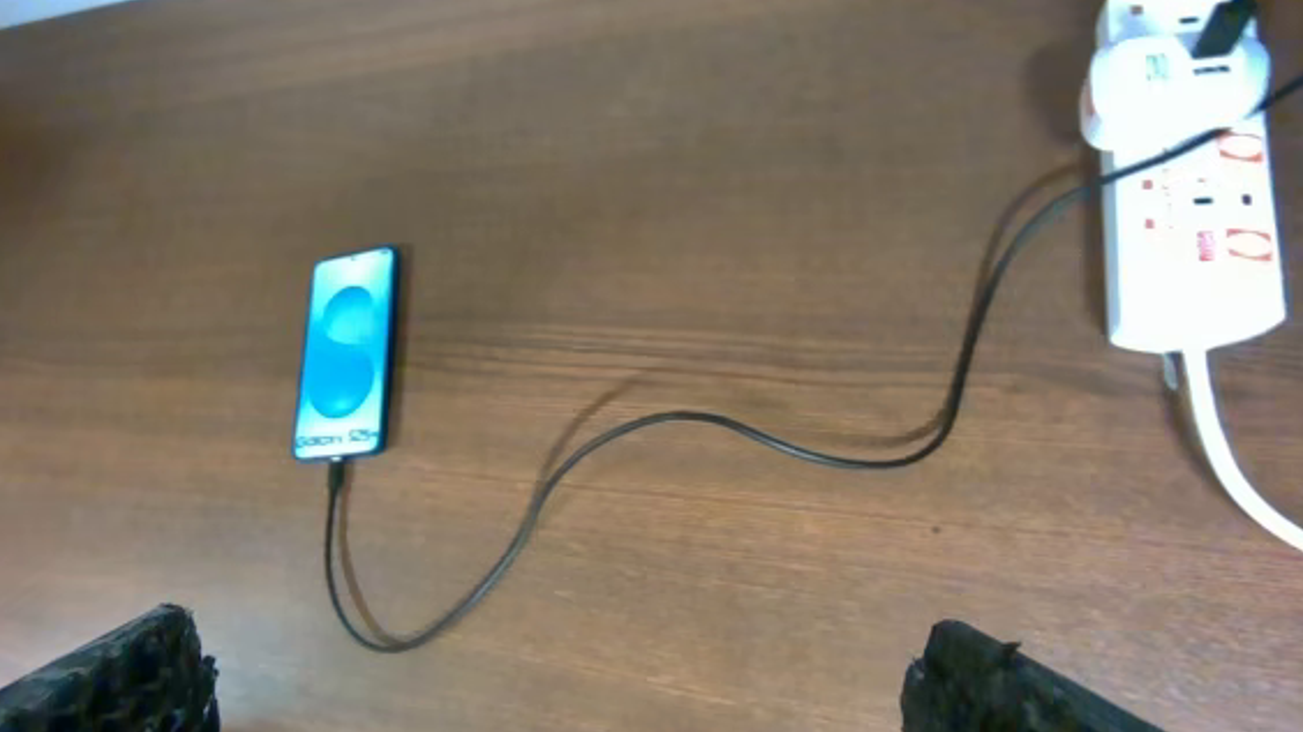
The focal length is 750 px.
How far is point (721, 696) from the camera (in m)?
0.398
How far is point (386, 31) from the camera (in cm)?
65.3
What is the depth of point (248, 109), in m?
0.681
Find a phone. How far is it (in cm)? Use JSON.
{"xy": [354, 280], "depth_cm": 56.1}
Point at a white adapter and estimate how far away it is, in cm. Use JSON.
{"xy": [1197, 289], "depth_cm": 35.9}
